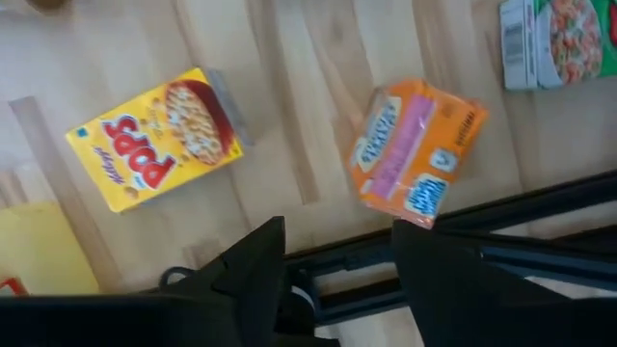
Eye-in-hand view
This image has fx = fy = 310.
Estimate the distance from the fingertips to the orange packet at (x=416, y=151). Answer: 69mm
